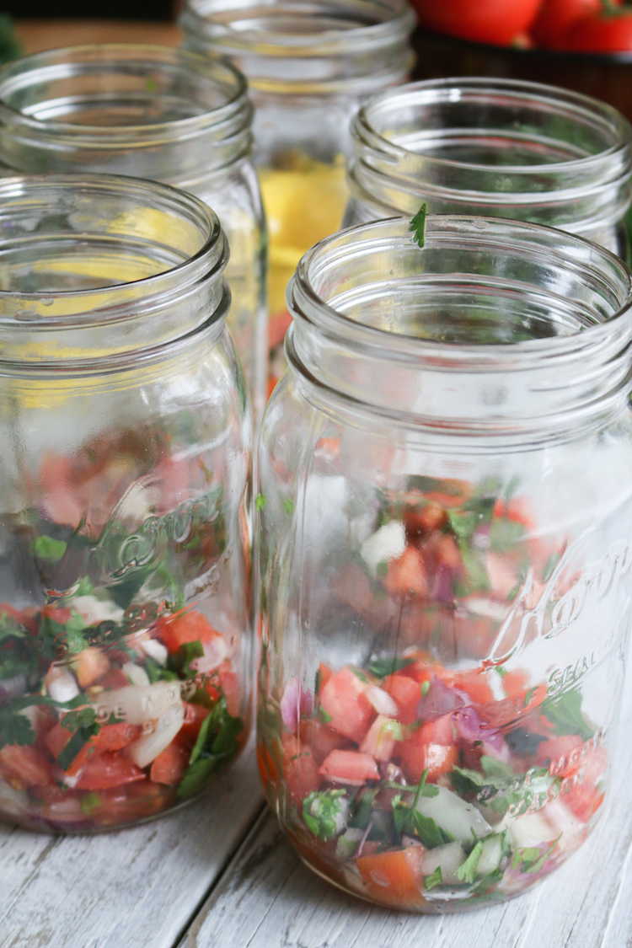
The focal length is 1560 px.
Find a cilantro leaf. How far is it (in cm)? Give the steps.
Pixel: (211, 749)
Edges: (185, 796), (226, 700)
Span in the image = √((226 − 185)² + (796 − 700)²) = 104 px
Actual span ≈ 3.1 cm
Depth = focal length × actual span ÷ span in the image = 1560 × 3.1 ÷ 104 = 46.5 cm
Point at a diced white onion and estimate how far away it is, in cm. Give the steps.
Pixel: (139, 702)
Edges: (96, 707), (179, 696)
Span in the image = √((179 − 96)² + (707 − 696)²) = 84 px
Actual span ≈ 2.5 cm
Depth = focal length × actual span ÷ span in the image = 1560 × 2.5 ÷ 84 = 46.4 cm
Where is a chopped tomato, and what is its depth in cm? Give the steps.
Pixel: (93, 743)
Edges: (48, 749), (140, 732)
Span in the image = √((140 − 48)² + (749 − 732)²) = 94 px
Actual span ≈ 2.7 cm
Depth = focal length × actual span ÷ span in the image = 1560 × 2.7 ÷ 94 = 44.8 cm
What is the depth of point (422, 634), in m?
0.418
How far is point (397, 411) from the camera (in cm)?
40.2
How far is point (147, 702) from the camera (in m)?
0.457
